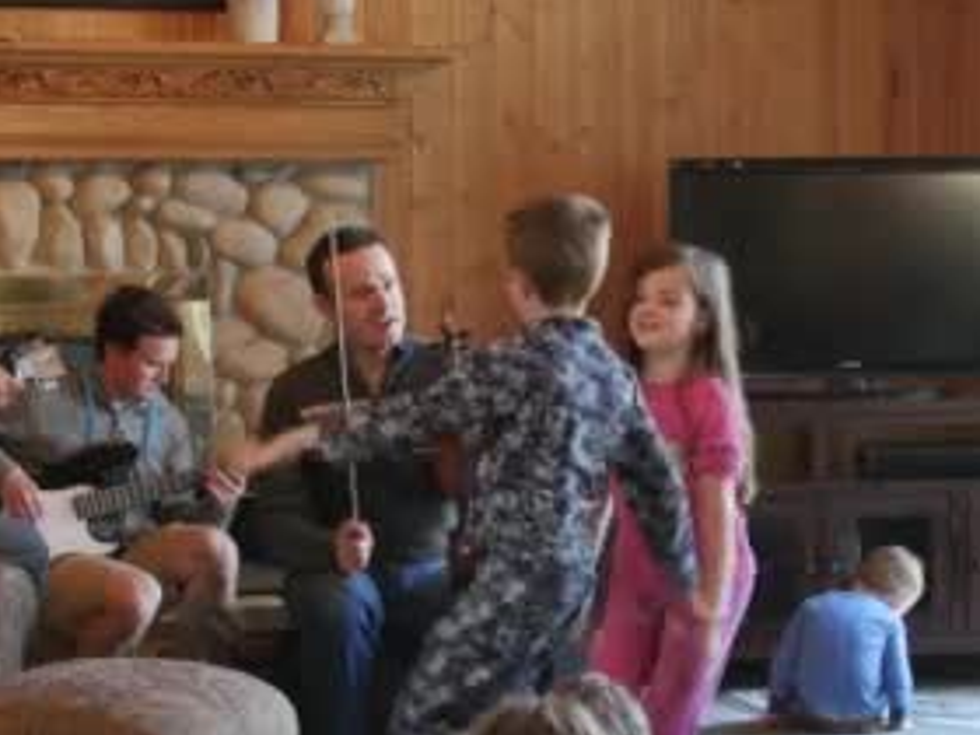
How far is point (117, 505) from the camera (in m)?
5.426
